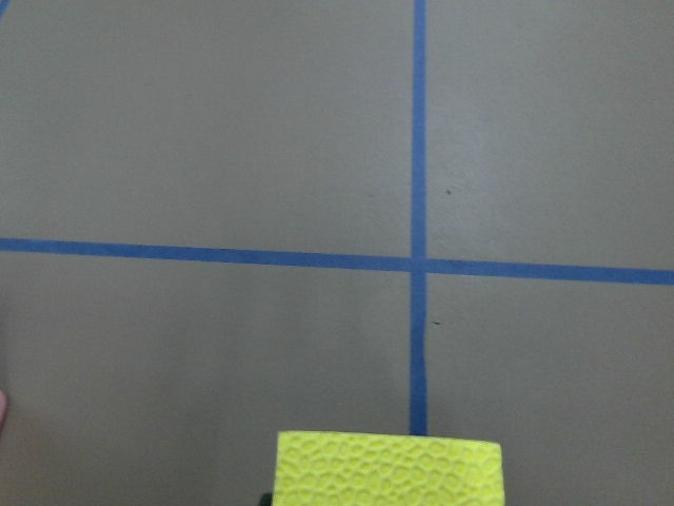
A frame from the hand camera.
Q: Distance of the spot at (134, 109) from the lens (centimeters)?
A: 39.4
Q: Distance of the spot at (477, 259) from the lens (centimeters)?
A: 31.3
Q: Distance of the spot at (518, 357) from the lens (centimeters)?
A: 28.4
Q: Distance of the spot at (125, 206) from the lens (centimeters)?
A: 35.2
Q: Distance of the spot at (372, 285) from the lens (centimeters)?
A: 31.1
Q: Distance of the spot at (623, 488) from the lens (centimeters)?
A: 25.0
